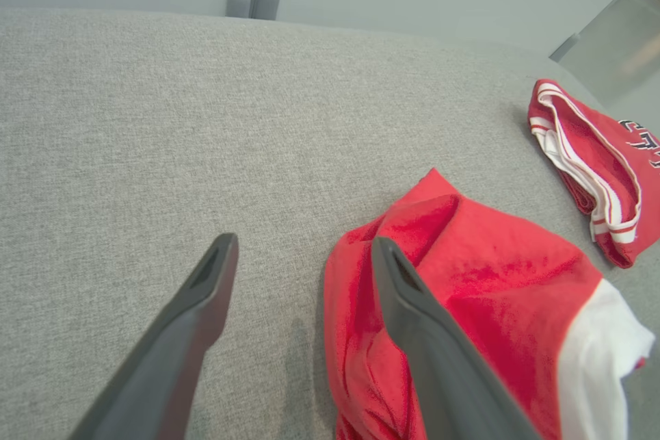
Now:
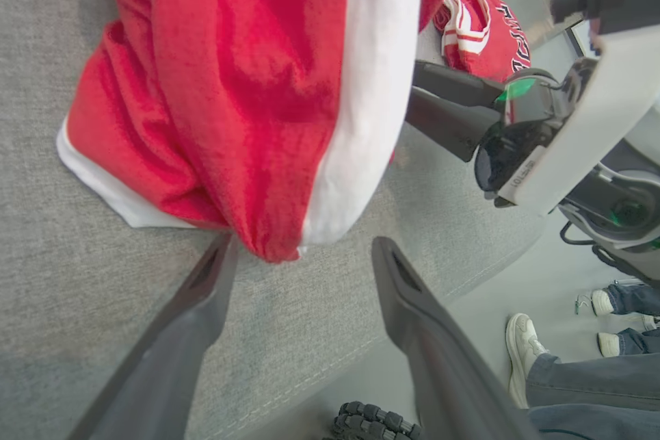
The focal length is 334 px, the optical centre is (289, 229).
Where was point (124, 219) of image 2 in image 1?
out of view
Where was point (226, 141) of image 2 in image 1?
out of view
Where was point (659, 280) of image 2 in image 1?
out of view
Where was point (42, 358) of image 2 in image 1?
out of view
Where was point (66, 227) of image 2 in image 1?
out of view
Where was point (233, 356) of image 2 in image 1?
out of view
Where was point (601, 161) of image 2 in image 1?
out of view
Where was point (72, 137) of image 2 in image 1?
out of view
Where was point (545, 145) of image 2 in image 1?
out of view
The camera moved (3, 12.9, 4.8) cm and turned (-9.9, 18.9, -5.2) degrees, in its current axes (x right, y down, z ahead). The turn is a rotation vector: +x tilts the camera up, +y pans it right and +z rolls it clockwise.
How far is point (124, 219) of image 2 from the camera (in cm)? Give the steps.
Same point in image 1: out of view, so can't triangulate
Depth by eye: about 11.7 cm
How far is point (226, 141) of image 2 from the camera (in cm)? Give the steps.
Same point in image 1: out of view, so can't triangulate
Depth by eye: about 9.6 cm
